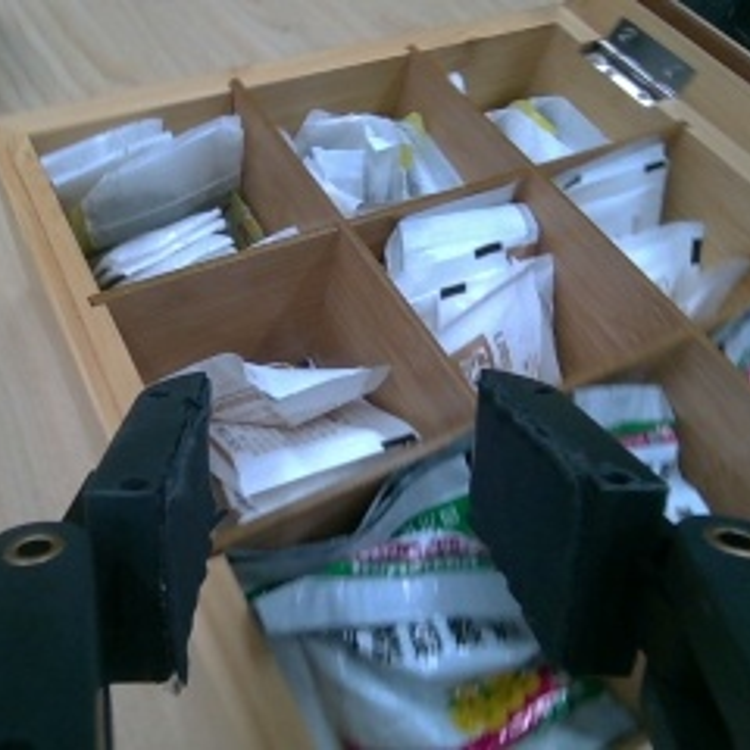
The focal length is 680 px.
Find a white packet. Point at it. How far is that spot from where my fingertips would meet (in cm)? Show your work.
Where the fingertips would meet: at (340, 414), depth ≈ 11.2 cm
White packet: at (170, 182), depth ≈ 21.5 cm
Forward = object depth - fingertip depth = 21.5 - 11.2 = 10.3 cm
Right of the fingertips ≈ -4.6 cm
Down from the fingertips ≈ -6.7 cm
Total distance = sqrt(forward^2 + right^2 + down^2) = sqrt(10.3^2 + (-4.6)^2 + (-6.7)^2) = 13.1 cm
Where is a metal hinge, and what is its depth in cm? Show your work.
Pixel: (645, 70)
Opposite edges: (619, 86), (654, 42)
Apparent size = sqrt((654 - 619)^2 + (86 - 42)^2) = 56 px
True size ≈ 2.1 cm
Depth = focal length * true size / apparent size = 680 * 2.1 / 56 = 25.5 cm
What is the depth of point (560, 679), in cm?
14.6
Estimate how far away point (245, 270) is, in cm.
18.3
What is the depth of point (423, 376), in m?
0.173
